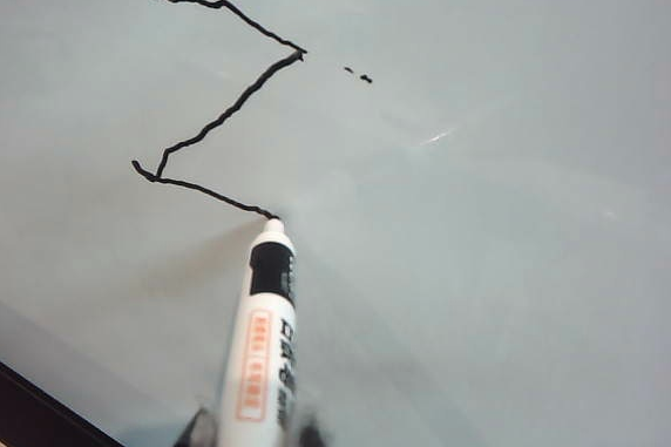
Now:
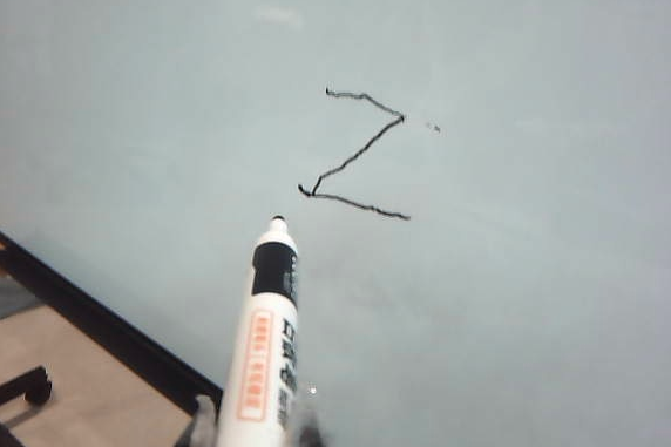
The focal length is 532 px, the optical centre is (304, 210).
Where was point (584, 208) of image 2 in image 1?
[640, 241]
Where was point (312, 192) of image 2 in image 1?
[157, 175]
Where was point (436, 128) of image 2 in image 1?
[363, 77]
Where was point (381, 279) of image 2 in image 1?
hidden
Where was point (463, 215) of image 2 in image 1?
[412, 232]
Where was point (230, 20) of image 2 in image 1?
out of view
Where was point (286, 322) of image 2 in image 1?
on the gripper
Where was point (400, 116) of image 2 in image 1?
[296, 51]
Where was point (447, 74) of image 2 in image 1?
out of view
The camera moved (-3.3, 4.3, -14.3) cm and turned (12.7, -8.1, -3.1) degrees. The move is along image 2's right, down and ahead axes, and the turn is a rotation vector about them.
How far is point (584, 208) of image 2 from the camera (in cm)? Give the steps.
Same point in image 1: (640, 241)
Lens distortion: small
Corrected for the turn = (640, 241) rotated by (-12.7, 8.1, 3.1) degrees = (770, 397)
Shift in y = 397 − 208 = 189 px
Pixels from centre = 397 − 210 = 187 px
Depth = (focal length × move down − pixels from centre × move ahead) ÷ shift = (532 × 4.3 − 187 × (-14.3)) ÷ 189 = (2287.6 − (-2674.1)) ÷ 189 = 4961.7 ÷ 189 = 26.3 cm
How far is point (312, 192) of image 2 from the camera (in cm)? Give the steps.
Same point in image 1: (157, 175)
Lens distortion: small
Corrected for the turn = (157, 175) rotated by (-12.7, 8.1, 3.1) degrees = (234, 287)
Shift in y = 287 − 192 = 95 px
Pixels from centre = 287 − 210 = 77 px
Depth = (focal length × move down − pixels from centre × move ahead) ÷ shift = (532 × 4.3 − 77 × (-14.3)) ÷ 95 = (2287.6 − (-1101.1)) ÷ 95 = 3388.7 ÷ 95 = 35.7 cm
